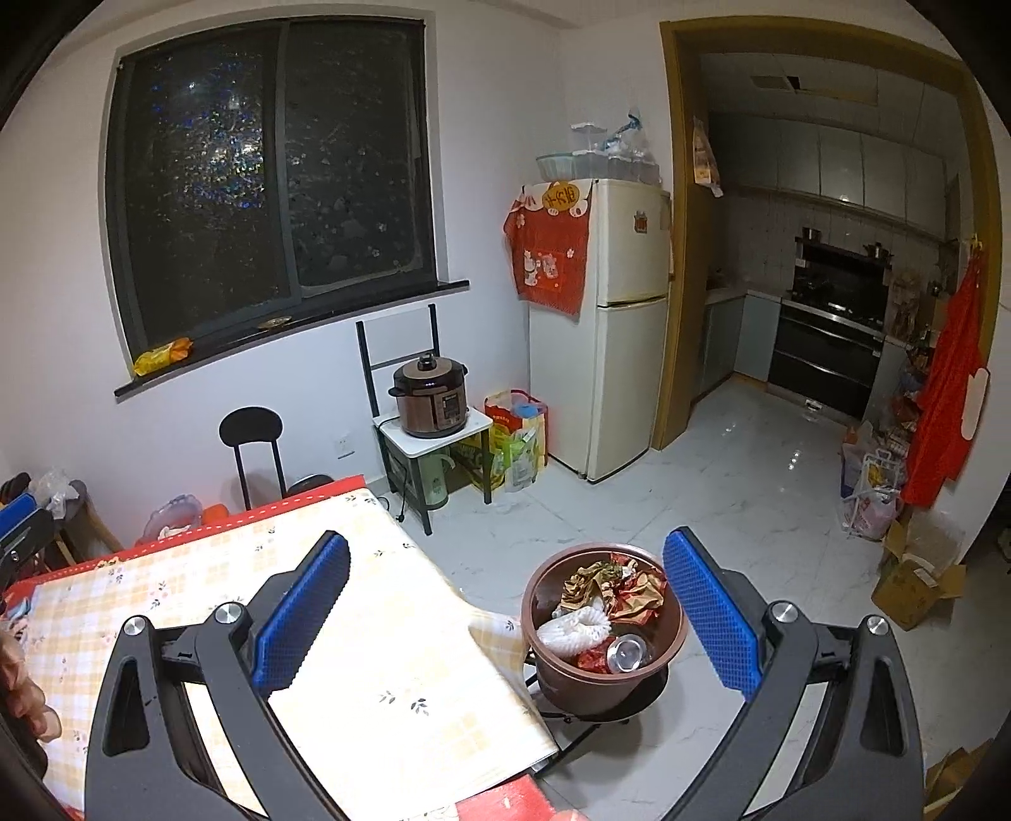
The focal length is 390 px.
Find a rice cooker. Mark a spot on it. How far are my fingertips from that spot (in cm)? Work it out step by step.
Where the fingertips would meet: pixel (507, 527), depth ≈ 12.9 cm
Rice cooker: pixel (430, 398), depth ≈ 135.3 cm
Ahead = object depth − fingertip depth = 135.3 − 12.9 = 122.4 cm
Right of the fingertips ≈ -26.0 cm
Down from the fingertips ≈ -11.1 cm
Straight-line distance = √(ahead² + right² + down²) = √(122.4² + (-26.0)² + (-11.1)²) = 125.6 cm
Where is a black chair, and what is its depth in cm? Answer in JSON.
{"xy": [252, 425], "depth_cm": 102.1}
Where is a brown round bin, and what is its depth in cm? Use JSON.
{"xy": [639, 679], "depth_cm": 40.6}
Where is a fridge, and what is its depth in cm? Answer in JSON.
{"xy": [626, 316], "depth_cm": 149.5}
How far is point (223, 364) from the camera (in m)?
1.15
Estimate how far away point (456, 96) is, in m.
1.26
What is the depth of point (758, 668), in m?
0.06
